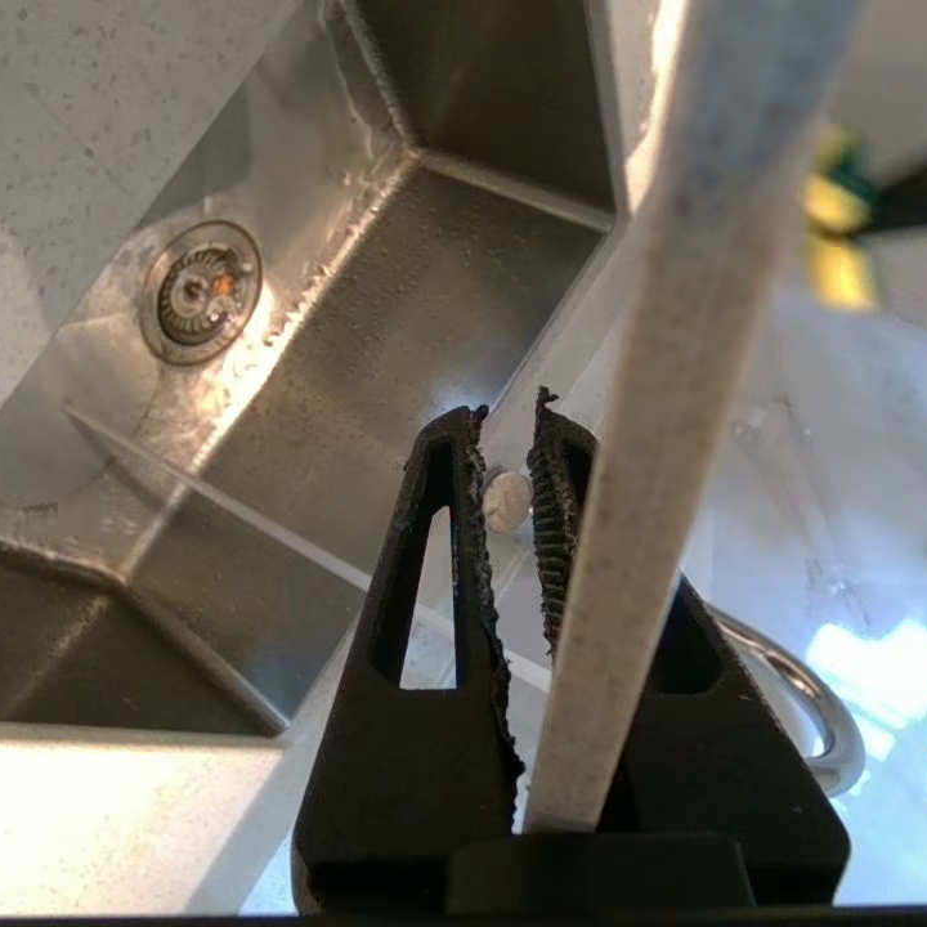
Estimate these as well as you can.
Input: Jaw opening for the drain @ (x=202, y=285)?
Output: roughly 11.8 centimeters
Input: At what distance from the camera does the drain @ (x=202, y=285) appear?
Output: roughly 64.1 centimeters
